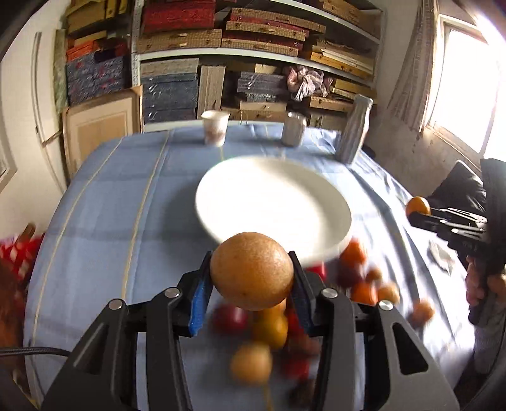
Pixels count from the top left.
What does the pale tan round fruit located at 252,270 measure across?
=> 3.9 centimeters
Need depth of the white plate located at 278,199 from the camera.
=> 34.8 centimeters
